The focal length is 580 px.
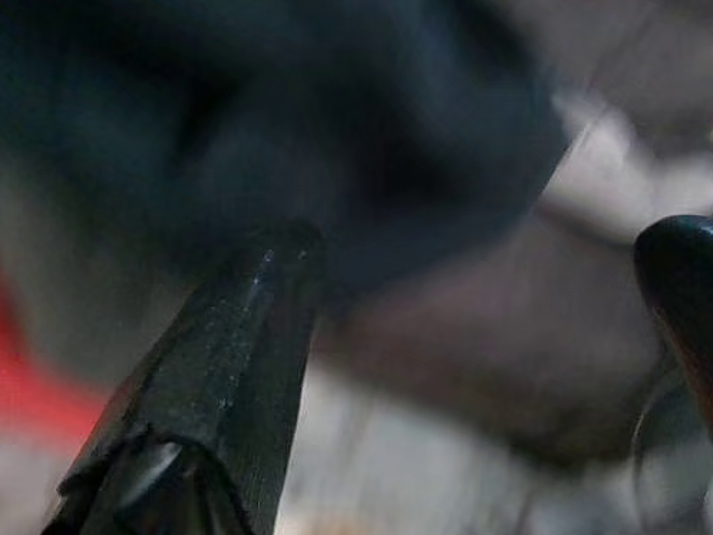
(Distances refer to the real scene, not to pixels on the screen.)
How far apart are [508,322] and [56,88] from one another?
0.748m

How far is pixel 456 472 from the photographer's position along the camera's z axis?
93.0 cm

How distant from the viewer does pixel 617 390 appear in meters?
0.835

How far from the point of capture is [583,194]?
78.9 centimetres

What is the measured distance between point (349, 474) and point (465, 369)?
0.229 m

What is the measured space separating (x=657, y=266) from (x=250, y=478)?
66 millimetres

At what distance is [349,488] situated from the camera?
850 mm

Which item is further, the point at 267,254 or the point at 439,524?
the point at 439,524

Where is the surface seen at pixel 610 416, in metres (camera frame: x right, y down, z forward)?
(0.384, 0.225, 0.865)

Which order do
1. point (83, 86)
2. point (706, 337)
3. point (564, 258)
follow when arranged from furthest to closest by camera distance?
1. point (564, 258)
2. point (83, 86)
3. point (706, 337)

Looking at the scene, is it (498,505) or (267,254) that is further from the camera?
(498,505)

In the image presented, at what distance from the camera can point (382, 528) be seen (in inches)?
33.11

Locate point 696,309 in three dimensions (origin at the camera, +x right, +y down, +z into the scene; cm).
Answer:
(4.9, 0.6, 8.0)

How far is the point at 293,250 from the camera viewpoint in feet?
0.278

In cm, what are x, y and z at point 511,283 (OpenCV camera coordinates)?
(21.2, 2.1, 78.0)

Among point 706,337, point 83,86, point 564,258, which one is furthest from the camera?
point 564,258

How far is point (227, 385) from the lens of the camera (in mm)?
60

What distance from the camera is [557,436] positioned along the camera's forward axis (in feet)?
2.965

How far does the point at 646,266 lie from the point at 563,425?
871 mm

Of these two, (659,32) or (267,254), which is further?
(659,32)

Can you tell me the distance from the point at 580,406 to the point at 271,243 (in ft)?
2.856

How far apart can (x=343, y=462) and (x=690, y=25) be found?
85.2 centimetres

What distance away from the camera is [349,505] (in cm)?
84.0
